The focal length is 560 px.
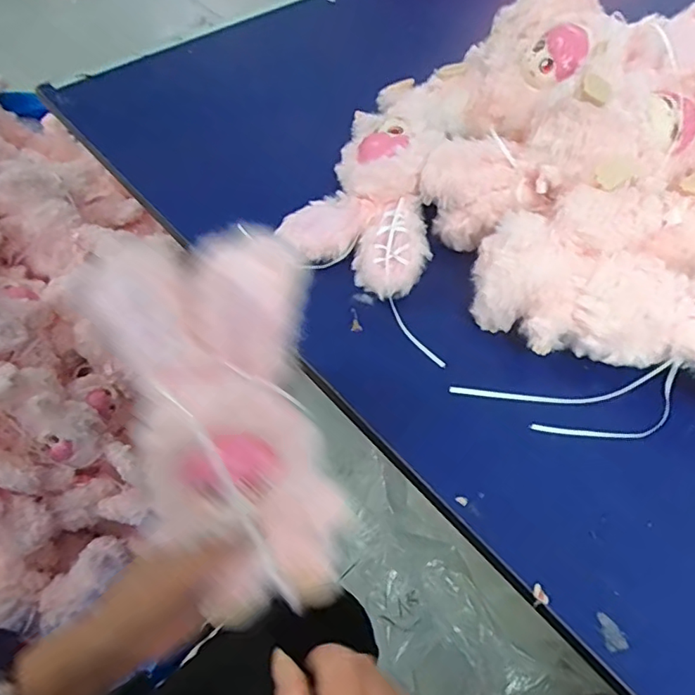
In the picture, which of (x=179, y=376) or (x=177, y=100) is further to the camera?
(x=177, y=100)

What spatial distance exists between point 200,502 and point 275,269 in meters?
0.141

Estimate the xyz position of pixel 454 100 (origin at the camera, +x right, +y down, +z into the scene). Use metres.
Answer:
(0.091, -0.210, 0.473)

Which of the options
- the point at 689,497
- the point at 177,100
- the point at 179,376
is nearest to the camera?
the point at 179,376

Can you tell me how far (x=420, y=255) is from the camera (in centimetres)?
44.4

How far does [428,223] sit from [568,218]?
0.115 meters

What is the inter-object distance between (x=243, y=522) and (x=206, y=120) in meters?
0.550

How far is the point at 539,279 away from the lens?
0.391m

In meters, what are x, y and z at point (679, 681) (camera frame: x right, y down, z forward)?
(0.184, 0.185, 0.309)

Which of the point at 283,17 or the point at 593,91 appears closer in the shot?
the point at 593,91

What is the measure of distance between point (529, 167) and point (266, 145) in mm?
485

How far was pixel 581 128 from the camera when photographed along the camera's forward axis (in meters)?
0.401

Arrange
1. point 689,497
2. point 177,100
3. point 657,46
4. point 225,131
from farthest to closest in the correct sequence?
point 225,131, point 177,100, point 657,46, point 689,497

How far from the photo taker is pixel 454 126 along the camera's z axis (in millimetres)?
460

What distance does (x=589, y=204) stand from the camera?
390mm

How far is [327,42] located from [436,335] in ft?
1.763

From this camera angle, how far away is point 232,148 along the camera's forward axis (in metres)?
0.768

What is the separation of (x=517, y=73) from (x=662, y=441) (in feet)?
1.080

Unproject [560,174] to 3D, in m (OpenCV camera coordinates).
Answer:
(0.160, -0.130, 0.417)

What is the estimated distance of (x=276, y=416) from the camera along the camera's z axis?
12.25 inches

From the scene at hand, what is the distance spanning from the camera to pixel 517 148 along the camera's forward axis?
454 millimetres

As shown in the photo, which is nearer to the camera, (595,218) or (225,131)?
(595,218)

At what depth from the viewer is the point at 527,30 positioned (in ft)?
1.696
